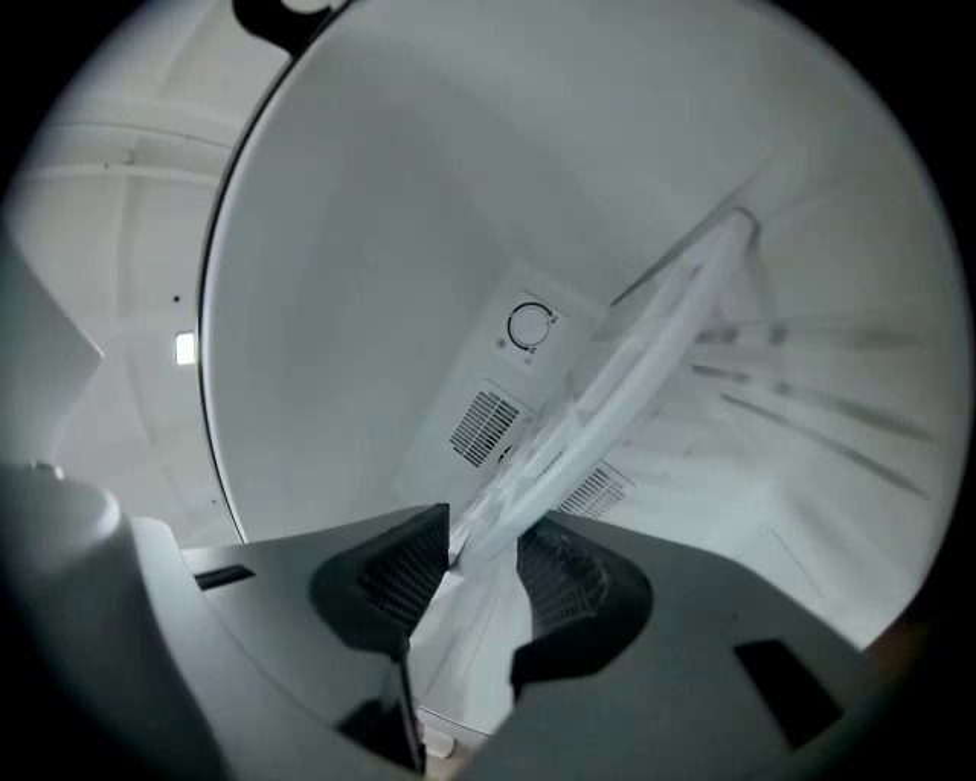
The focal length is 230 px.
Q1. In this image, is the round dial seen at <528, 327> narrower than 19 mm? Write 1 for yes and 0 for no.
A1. 0

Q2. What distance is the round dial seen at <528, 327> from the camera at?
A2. 20.4 cm

